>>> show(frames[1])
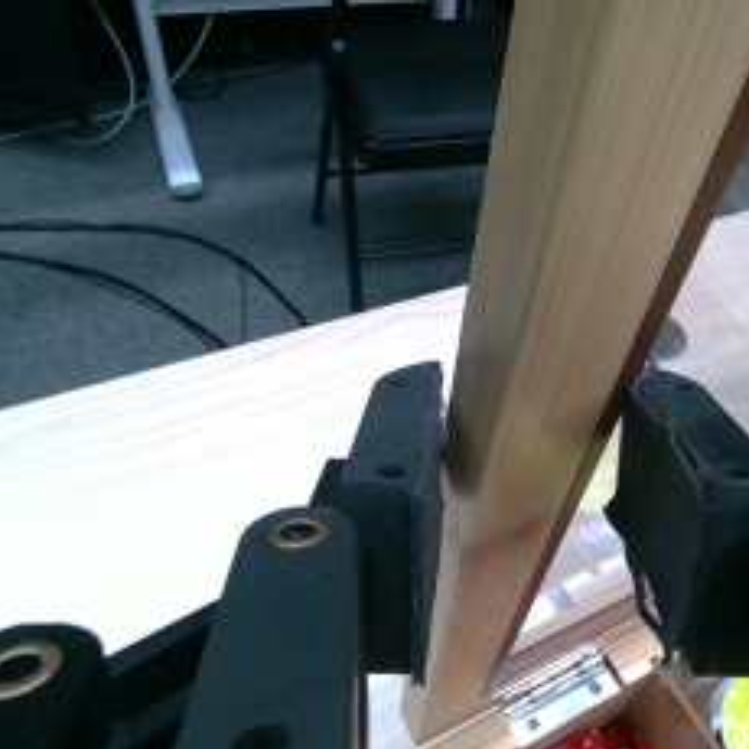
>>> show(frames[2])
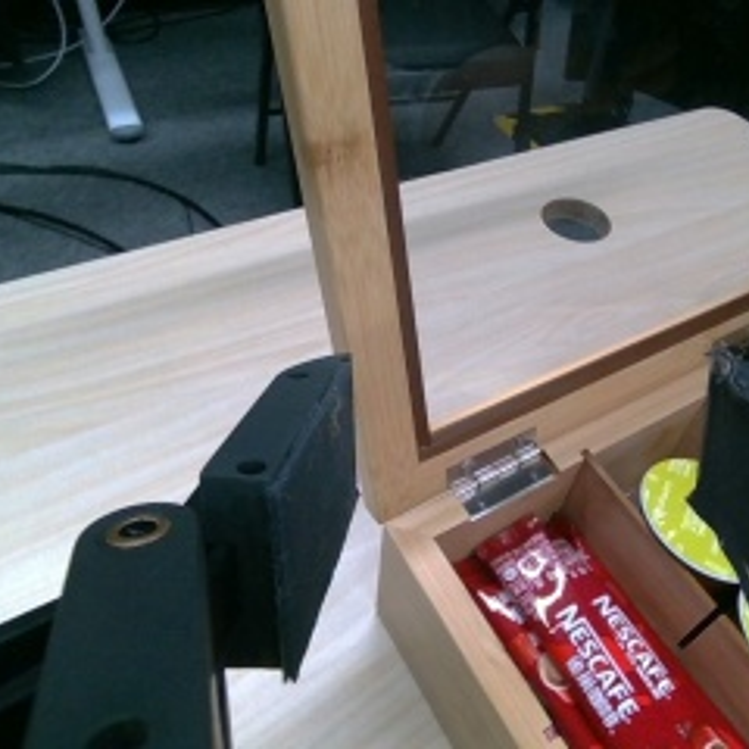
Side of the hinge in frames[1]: right.
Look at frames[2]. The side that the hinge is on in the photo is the right.
